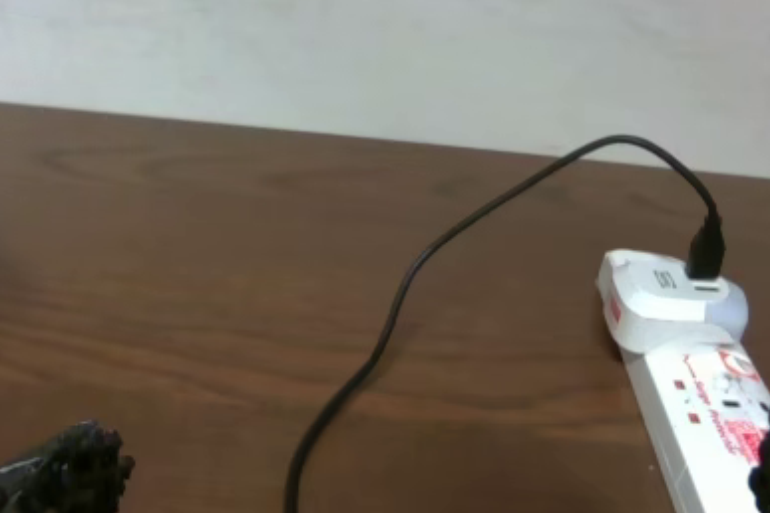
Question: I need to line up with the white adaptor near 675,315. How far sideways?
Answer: I'd say 12.9 cm right.

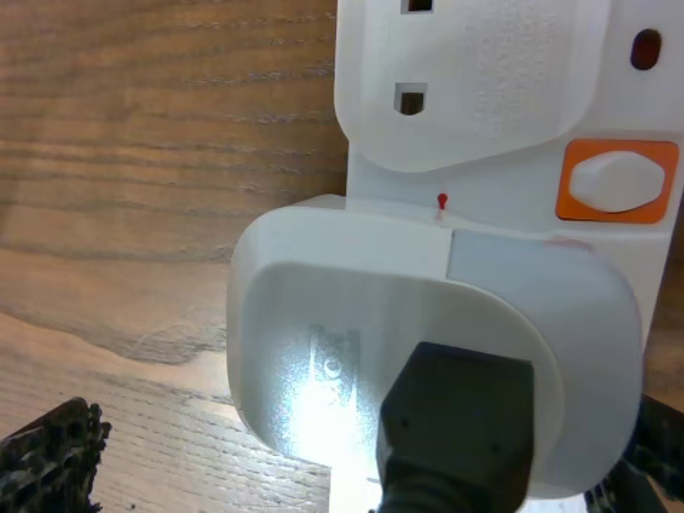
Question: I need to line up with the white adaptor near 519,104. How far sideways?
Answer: I'd say 3.8 cm right.

